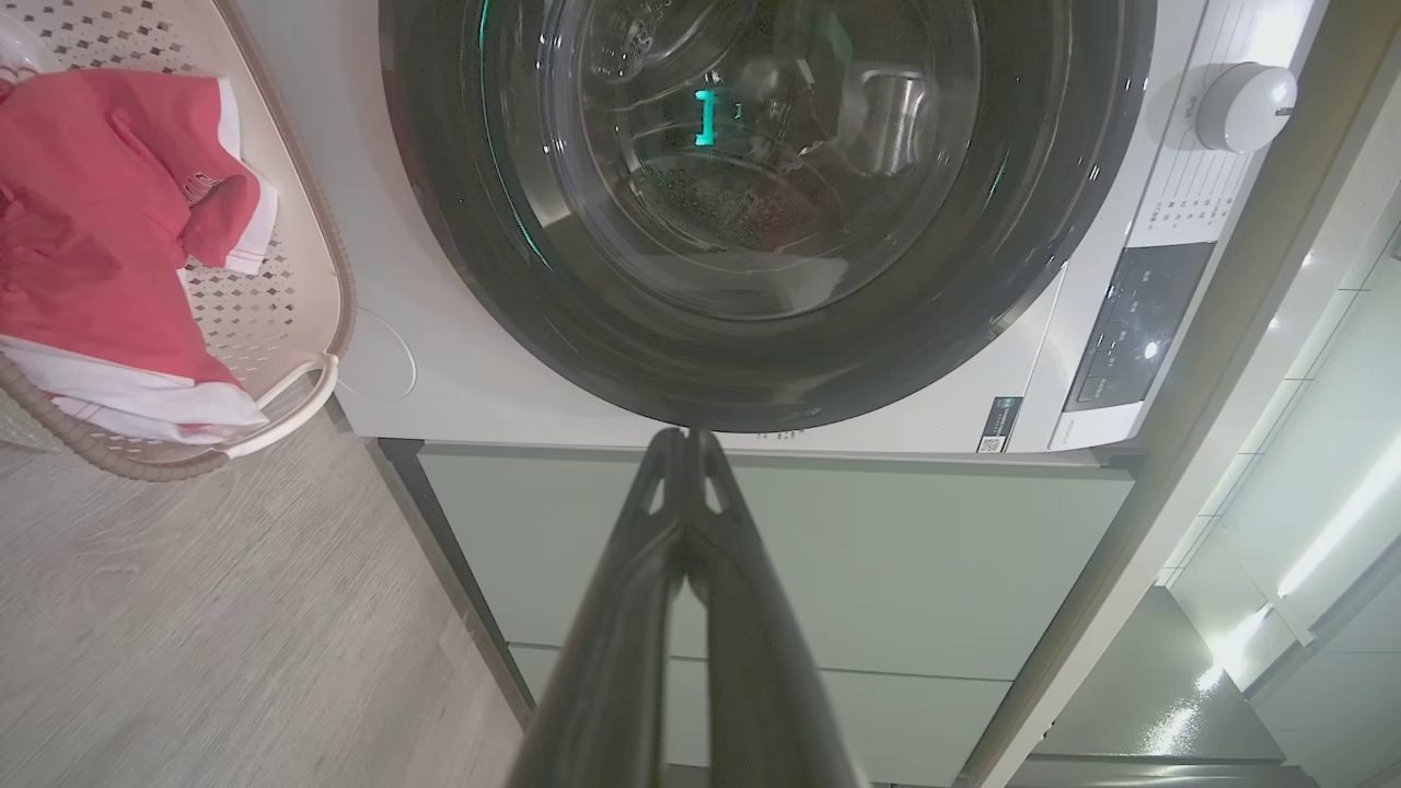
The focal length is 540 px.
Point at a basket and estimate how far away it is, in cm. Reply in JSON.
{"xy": [319, 319], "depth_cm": 44.2}
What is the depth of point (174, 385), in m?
0.290
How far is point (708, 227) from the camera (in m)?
0.465
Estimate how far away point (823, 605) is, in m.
0.729
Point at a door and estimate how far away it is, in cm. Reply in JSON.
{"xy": [1084, 220], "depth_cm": 35.6}
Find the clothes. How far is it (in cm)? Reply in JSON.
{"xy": [111, 220], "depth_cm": 28.5}
